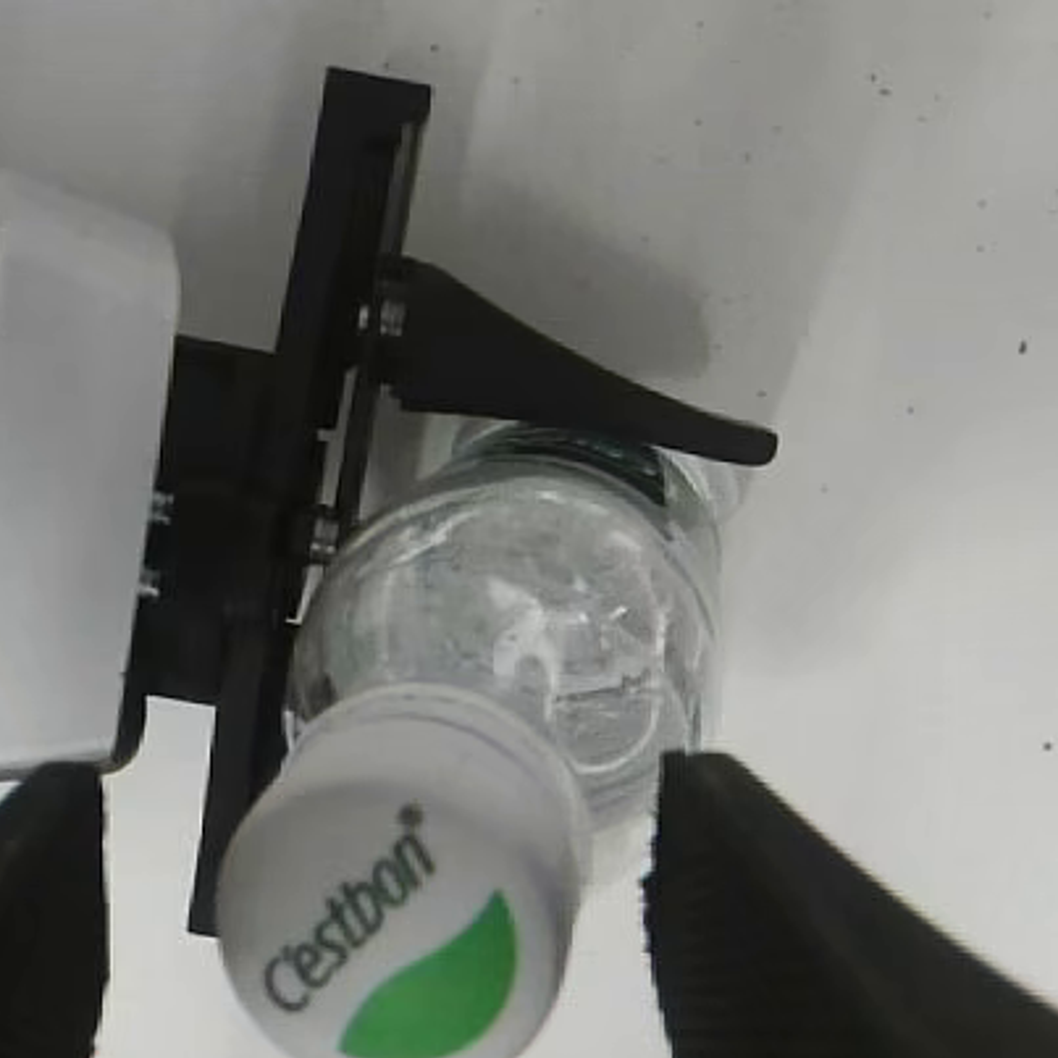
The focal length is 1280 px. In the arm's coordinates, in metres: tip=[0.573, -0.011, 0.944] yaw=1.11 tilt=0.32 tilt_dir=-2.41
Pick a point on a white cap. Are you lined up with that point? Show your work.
White cap: at (402, 878)
Where the gripper would land: (382, 852)
Offset right in the image ~ 0.006 m
Offset up in the image ~ 0.006 m (measured parallel to the ground, though from here the point appears below the landing spot)
Image right, in the arm's axes = (cos(yaw), sin(yaw)) = (cos(1.11), sin(1.11)) = (0.445, 0.896)
Image up, in the arm's axes = (-sin(yaw), cos(yaw)) = (-0.896, 0.445)
Move = offset right * image right + offset up * image up = 0.006 * (0.445, 0.896) + 0.006 * (-0.896, 0.445) = (-0.003, 0.008) m
Target = tip + move = (0.573, -0.011) + (-0.003, 0.008) = (0.570, -0.003) m
Distance to move = sqrt((-0.003)**2 + 0.008**2) = 0.009 m
Lined up (within 0.02 m)? 0.009 < 0.02, so yes
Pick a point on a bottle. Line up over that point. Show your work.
Bottle: at (507, 641)
Where the gripper would land: (382, 852)
Offset right in the image ~ 0.005 m
Offset up in the image ~ 0.009 m
Image right, in the arm's axes = (cos(yaw), sin(yaw)) = (cos(1.11), sin(1.11)) = (0.445, 0.896)
Image up, in the arm's axes = (-sin(yaw), cos(yaw)) = (-0.896, 0.445)
Move = offset right * image right + offset up * image up = 0.005 * (0.445, 0.896) + 0.009 * (-0.896, 0.445) = (-0.006, 0.008) m
Target = tip + move = (0.573, -0.011) + (-0.006, 0.008) = (0.567, -0.003) m
Distance to move = sqrt((-0.006)**2 + 0.008**2) = 0.010 m
Lined up before the move (within 0.02 m)? 0.010 < 0.02, so yes
